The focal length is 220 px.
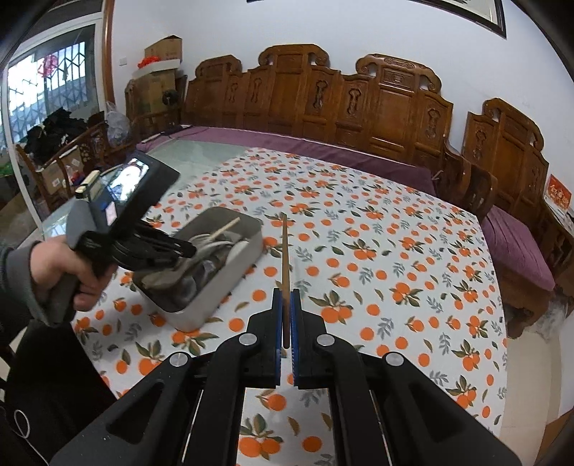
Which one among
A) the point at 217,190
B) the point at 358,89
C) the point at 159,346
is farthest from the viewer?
the point at 358,89

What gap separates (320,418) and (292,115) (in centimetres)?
150.7

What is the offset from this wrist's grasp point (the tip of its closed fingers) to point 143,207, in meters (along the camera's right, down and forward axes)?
(-0.130, -0.067, 0.039)

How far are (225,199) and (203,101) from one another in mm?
1627

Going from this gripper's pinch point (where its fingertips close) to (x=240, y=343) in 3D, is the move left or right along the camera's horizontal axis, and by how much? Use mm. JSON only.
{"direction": "left", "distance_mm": 18}

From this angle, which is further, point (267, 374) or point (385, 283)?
point (385, 283)

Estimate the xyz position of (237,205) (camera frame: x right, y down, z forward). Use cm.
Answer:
(-11.0, -8.3, 49.0)

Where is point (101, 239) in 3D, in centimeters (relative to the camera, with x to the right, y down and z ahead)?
(-15.9, -0.2, 14.2)

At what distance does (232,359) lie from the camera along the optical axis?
0.068 m

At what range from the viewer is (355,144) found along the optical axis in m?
1.183

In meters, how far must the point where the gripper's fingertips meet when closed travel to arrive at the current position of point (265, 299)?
0.192

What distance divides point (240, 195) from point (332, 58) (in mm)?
1219

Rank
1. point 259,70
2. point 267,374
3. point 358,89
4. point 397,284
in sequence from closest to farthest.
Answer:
point 267,374 → point 397,284 → point 358,89 → point 259,70

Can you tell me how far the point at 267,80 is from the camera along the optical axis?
49.32 inches

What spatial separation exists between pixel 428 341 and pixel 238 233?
37.7 cm

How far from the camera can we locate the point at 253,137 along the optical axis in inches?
50.56

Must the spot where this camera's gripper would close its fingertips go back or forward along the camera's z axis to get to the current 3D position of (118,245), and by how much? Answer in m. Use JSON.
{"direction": "forward", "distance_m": 0.026}

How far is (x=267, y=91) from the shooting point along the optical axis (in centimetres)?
128.7

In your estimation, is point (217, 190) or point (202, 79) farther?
point (202, 79)

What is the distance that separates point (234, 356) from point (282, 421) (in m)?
0.198

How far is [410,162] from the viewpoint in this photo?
3.500 feet

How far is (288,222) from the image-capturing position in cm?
45.2

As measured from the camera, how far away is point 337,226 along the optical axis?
0.444 metres

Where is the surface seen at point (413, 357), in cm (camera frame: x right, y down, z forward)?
(17.6, 16.0, 23.7)

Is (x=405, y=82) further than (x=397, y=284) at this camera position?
Yes

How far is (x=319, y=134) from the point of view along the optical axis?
1259mm

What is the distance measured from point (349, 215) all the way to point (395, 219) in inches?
4.63
